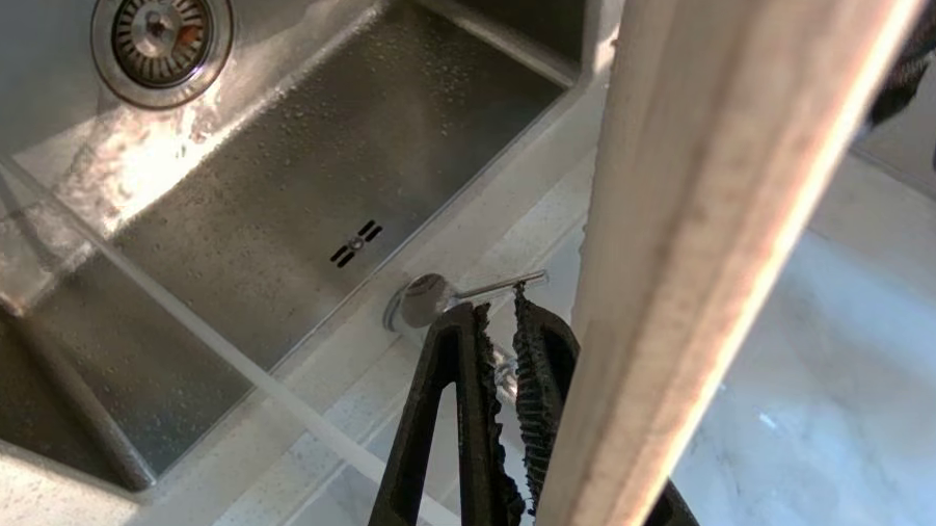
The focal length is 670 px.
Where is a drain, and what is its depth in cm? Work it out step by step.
Location: (161, 26)
Edge pixels: (91, 40), (231, 40)
Size in the image = 231 − 91 = 140 px
Physical size ≈ 11.0 cm
Distance = focal length × physical size ÷ size in the image = 670 × 11.0 ÷ 140 = 52.6 cm
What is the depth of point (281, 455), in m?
0.576
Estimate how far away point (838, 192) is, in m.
0.646
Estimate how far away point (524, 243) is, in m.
0.648
